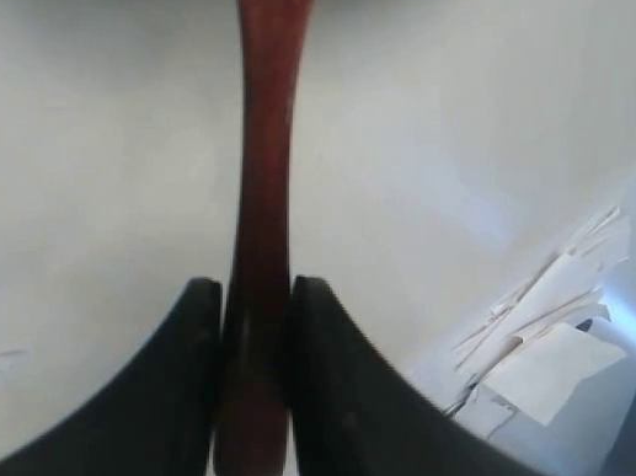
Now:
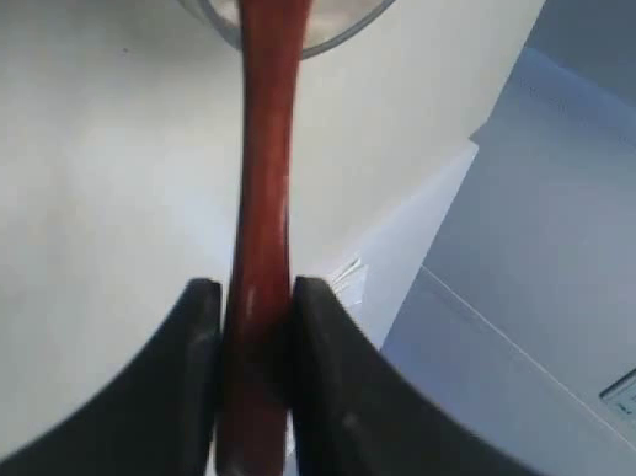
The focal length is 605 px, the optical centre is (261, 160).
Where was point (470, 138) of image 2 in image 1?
out of view
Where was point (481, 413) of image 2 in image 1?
out of view
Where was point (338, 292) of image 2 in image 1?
[593, 247]
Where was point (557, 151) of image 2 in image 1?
out of view
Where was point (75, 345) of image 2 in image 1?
hidden
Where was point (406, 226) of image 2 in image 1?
out of view
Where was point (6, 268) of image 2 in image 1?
[214, 226]
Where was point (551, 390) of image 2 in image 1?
out of view
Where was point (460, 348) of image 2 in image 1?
out of view
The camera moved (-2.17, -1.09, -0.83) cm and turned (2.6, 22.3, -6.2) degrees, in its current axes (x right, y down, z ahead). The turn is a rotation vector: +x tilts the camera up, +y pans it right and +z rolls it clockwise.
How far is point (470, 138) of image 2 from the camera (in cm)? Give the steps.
In image 1: out of view, so can't triangulate
Depth by eye ≈ 68.9 cm
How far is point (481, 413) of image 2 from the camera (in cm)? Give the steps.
In image 1: out of view, so can't triangulate
Depth by eye ≈ 167.8 cm
